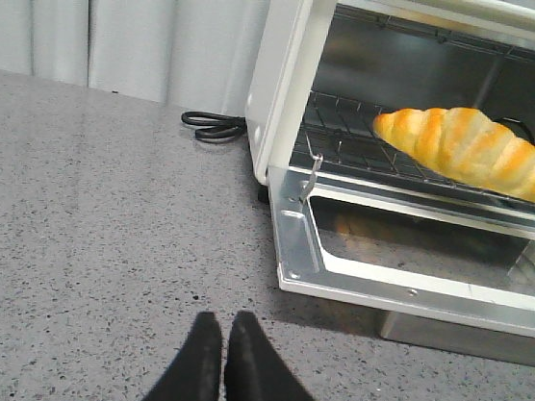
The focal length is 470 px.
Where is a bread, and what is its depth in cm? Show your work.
Location: (456, 141)
Edge pixels: (449, 177), (470, 109)
Apparent size = sqrt((470 - 449)^2 + (177 - 109)^2) = 71 px
Real size: about 5.7 cm
Depth = focal length * real size / apparent size = 470 * 5.7 / 71 = 37.7 cm
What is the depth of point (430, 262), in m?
0.410
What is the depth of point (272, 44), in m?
0.453
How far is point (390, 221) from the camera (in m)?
0.466
